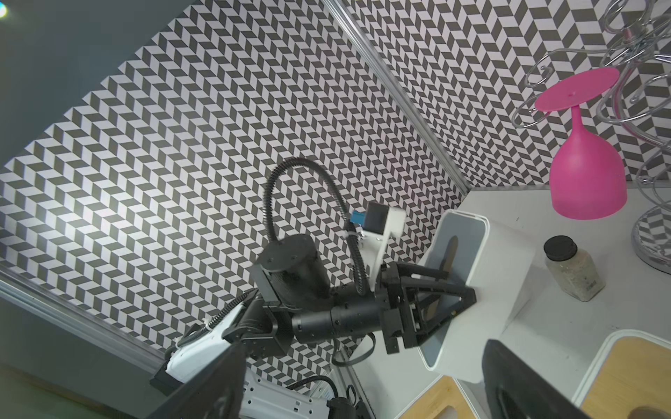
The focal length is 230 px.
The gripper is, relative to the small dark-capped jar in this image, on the left.
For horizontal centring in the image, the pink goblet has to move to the left.
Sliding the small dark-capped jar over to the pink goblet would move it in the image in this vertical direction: up.
